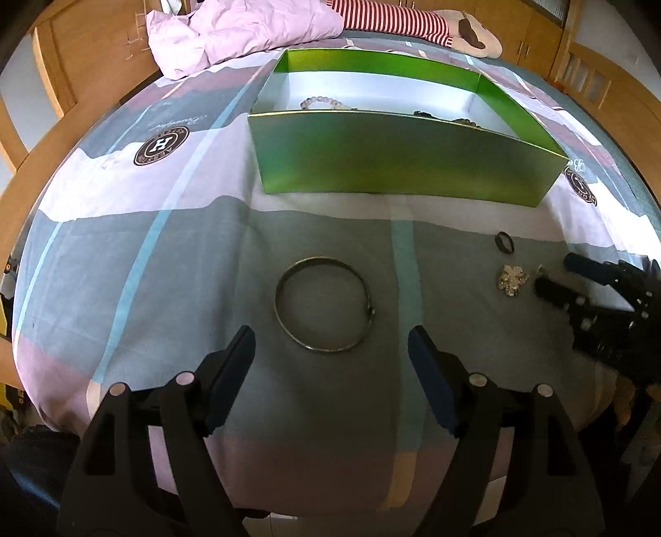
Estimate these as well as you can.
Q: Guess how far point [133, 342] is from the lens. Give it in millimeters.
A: It's about 129 mm away.
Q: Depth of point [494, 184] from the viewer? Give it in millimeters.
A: Point [494, 184] sits about 179 mm away.
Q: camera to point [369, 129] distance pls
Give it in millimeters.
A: About 144 mm.
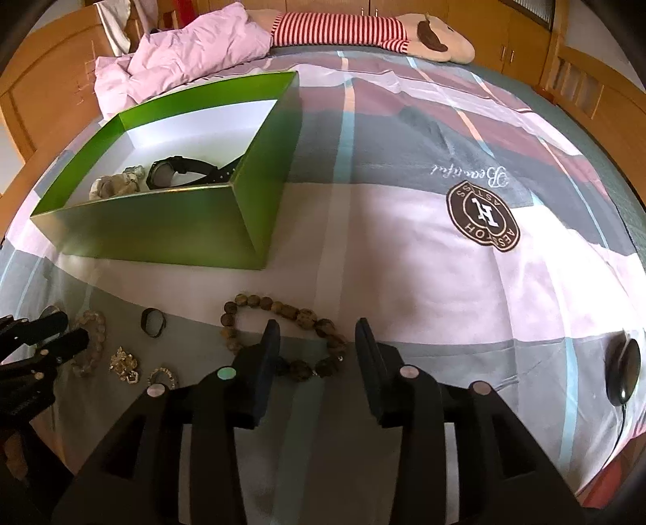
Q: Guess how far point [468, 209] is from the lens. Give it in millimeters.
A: It's about 187 mm away.
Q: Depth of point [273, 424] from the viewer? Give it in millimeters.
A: Point [273, 424] sits about 111 mm away.
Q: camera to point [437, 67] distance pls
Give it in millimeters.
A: About 479 mm.
